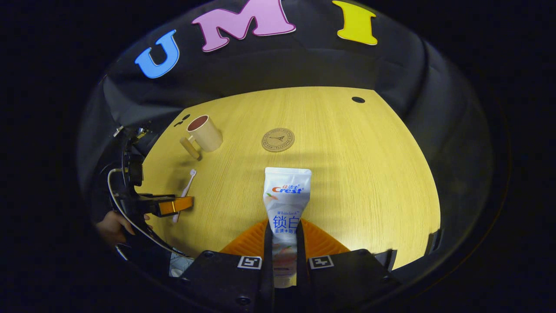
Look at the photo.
[request] Camera distance of the white toothpaste tube located at (286,204), in centimetres?
[reply] 12.7
[request] Roughly how far is the spot at pixel (362,148) from the cup located at (205,132) in the actual scene, in centimetres?
[reply] 42.7
[request] Give me the depth of the cup located at (205,132). Give it in centimetres.
[reply] 34.6
[request] So how far is the spot at pixel (385,103) from the white toothpaste tube located at (286,204), in centimetres?
[reply] 62.0
[request] In terms of depth, which comes first from the camera: the spot at pixel (326,130) or the spot at pixel (362,148)?
[reply] spot at pixel (362,148)
[request] How far away does the spot at pixel (385,103) sit from the point where this was shot, in centimetres?
[reply] 41.7
[request] the camera and the spot at pixel (247,250) less than 20 centimeters apart? (yes/no)
[reply] yes
[request] Is the spot at pixel (250,98) less than 30 centimeters away from where the picture was taken? (yes/no)
[reply] no
